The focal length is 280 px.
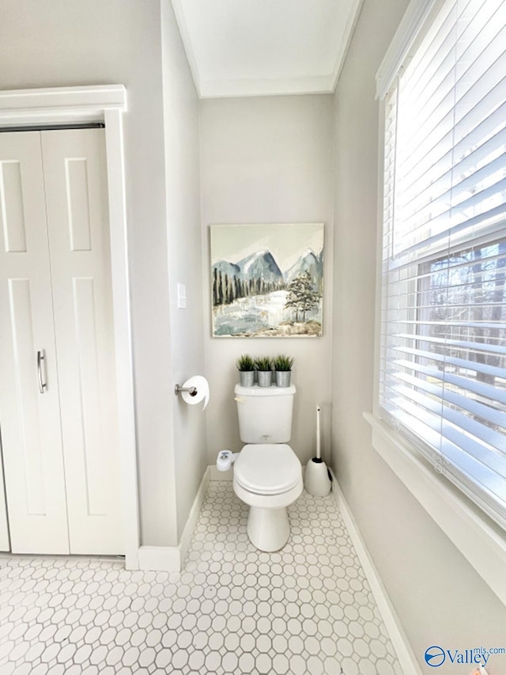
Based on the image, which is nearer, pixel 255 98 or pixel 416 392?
pixel 416 392

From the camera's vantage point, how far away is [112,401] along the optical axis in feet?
4.28

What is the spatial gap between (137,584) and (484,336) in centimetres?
165

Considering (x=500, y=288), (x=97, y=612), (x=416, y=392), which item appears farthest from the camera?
(x=97, y=612)

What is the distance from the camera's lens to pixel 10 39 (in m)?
1.18

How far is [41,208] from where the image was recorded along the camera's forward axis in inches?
49.4

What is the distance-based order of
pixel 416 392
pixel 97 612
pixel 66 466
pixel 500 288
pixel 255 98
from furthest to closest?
pixel 255 98, pixel 66 466, pixel 97 612, pixel 416 392, pixel 500 288

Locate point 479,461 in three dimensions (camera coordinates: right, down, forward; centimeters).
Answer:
(52, 29, 65)

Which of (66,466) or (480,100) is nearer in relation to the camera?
(480,100)

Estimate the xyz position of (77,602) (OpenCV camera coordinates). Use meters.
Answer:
(-0.74, 1.12, 1.18)

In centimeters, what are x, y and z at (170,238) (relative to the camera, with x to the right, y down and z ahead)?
(-37, -44, 126)

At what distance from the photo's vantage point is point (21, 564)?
1369mm

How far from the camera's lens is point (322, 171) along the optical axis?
6.08 feet

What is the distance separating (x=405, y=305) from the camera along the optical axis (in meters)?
1.04

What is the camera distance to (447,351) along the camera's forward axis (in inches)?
30.9

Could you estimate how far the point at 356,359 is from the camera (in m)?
1.45

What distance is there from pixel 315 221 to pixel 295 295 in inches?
20.0

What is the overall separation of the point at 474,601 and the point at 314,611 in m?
0.74

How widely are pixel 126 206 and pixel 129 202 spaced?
22mm

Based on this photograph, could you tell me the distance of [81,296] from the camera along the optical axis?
50.3 inches

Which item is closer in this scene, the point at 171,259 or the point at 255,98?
the point at 171,259

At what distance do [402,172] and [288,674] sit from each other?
1.76m

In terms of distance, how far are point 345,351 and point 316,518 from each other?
3.26 feet
